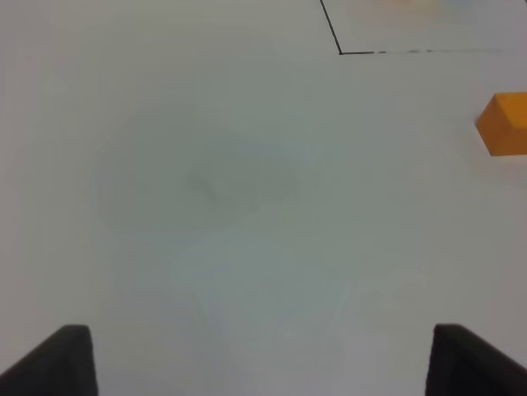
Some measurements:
gripper advance needed to reach the orange block: 324 millimeters
left/right shift for the orange block: Right: 202 millimeters
